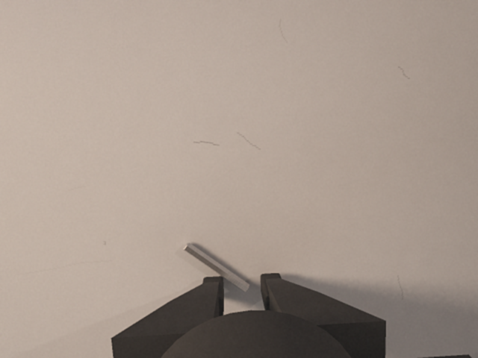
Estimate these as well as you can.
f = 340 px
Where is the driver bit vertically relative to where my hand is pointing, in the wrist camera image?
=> 9 mm up
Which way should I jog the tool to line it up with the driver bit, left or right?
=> left
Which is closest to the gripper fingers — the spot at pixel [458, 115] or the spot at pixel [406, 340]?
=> the spot at pixel [406, 340]
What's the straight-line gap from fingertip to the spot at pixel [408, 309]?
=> about 83 mm
